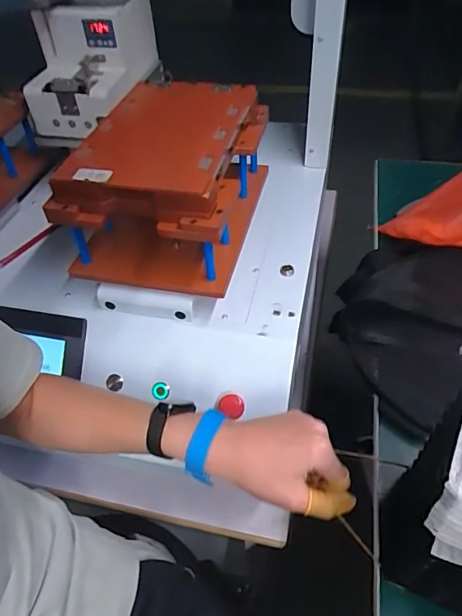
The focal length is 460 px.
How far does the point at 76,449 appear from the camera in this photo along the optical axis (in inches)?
18.00

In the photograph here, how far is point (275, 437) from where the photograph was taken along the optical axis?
39.9cm

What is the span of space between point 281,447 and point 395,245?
314mm

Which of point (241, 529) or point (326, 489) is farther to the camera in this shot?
point (241, 529)

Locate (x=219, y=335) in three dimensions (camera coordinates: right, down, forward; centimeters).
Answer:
(-1.4, 3.3, 53.8)

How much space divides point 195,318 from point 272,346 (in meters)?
0.098

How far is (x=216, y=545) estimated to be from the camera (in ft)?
2.780

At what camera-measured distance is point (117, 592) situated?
0.447m

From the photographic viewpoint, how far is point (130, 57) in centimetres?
67.3

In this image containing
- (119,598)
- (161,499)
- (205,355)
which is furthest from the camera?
(161,499)

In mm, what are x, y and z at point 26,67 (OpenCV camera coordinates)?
(-318, -374, 715)

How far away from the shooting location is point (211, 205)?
46.3 centimetres

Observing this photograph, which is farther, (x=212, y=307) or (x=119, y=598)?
(x=212, y=307)

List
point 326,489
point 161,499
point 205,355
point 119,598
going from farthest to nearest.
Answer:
point 161,499 > point 205,355 > point 119,598 > point 326,489

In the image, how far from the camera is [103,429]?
43.7 cm

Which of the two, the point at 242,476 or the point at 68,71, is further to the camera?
the point at 68,71

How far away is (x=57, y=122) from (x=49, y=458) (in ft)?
1.535

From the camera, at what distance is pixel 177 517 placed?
598 mm

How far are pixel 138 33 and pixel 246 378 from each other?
534mm

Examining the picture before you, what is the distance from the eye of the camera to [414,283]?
1.619 ft

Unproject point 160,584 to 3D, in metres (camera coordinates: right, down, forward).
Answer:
(-0.076, 0.296, 0.492)

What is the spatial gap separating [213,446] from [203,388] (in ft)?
0.486

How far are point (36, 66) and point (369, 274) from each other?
578 mm
